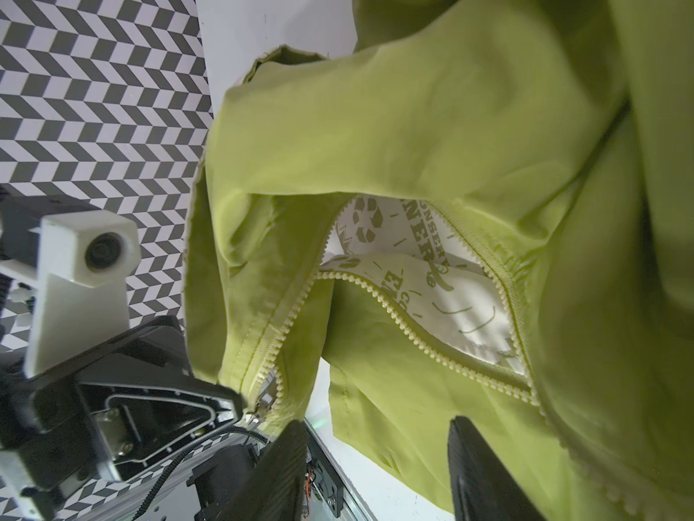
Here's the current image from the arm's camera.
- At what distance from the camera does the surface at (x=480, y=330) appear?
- The camera is separated from the surface at (x=480, y=330) by 144 mm.
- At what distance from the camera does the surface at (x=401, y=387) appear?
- The camera is separated from the surface at (x=401, y=387) by 192 mm.
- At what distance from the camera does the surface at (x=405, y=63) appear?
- The camera is separated from the surface at (x=405, y=63) by 78 mm.
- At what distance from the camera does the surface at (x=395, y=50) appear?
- The camera is separated from the surface at (x=395, y=50) by 79 mm.
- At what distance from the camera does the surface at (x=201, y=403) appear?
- The camera is separated from the surface at (x=201, y=403) by 154 mm.
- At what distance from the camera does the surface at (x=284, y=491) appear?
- The camera is separated from the surface at (x=284, y=491) by 68 mm.
